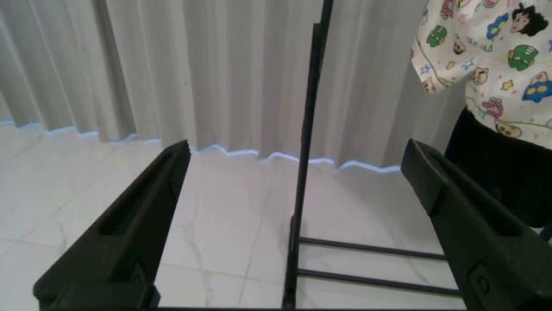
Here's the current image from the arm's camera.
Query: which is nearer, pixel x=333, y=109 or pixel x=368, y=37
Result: pixel x=368, y=37
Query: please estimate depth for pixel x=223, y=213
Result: 114.2 centimetres
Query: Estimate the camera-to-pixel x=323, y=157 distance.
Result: 145.7 centimetres
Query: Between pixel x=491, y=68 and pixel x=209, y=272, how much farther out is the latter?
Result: 30.1 centimetres
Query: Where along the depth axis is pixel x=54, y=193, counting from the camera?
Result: 115.9 centimetres
